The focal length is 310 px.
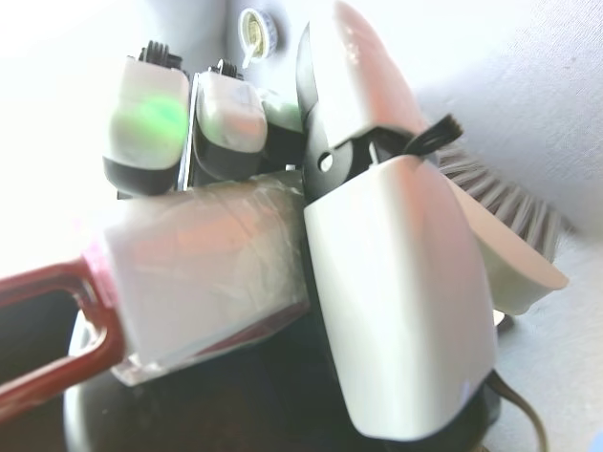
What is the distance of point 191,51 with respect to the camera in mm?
385

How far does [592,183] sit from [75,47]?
0.46 m

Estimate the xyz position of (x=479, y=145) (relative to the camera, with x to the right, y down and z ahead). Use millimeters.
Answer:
(123, -55, 206)

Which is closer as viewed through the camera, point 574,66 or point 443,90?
point 574,66

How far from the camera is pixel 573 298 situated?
0.639ft

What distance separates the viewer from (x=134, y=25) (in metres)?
0.33

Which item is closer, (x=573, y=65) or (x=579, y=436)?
(x=573, y=65)

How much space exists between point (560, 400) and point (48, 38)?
57.6 cm

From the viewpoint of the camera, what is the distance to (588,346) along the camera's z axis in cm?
19.9

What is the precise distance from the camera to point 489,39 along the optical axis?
0.580 feet

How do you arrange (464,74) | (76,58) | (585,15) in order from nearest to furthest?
(585,15), (464,74), (76,58)

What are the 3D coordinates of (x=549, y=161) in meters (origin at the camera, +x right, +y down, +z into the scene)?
(0.150, -0.039, 0.177)

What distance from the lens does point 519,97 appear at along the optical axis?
17.7cm

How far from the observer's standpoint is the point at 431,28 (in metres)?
0.20

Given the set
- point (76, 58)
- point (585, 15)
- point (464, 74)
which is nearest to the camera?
point (585, 15)

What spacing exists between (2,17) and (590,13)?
0.44 metres

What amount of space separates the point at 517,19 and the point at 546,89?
42 mm

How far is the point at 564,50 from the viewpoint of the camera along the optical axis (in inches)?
5.97

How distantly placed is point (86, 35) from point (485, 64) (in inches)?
14.91

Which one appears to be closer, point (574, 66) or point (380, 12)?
point (574, 66)

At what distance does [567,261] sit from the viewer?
18.9 centimetres

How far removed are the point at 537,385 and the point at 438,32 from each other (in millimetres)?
290

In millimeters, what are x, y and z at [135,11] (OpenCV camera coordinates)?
(-182, -235, 327)
